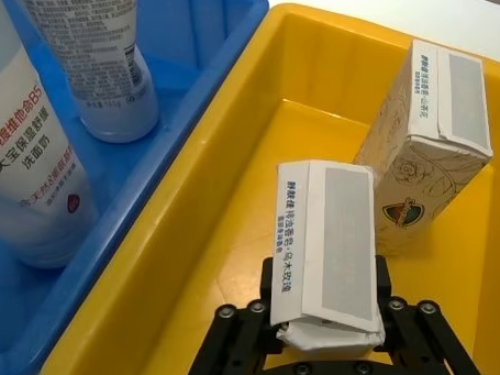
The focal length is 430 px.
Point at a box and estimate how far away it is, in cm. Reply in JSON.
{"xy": [425, 147], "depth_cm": 15.1}
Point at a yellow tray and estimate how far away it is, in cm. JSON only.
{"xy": [300, 97], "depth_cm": 29.3}
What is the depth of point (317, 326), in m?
0.13
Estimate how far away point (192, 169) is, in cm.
18.6
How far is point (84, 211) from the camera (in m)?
0.21
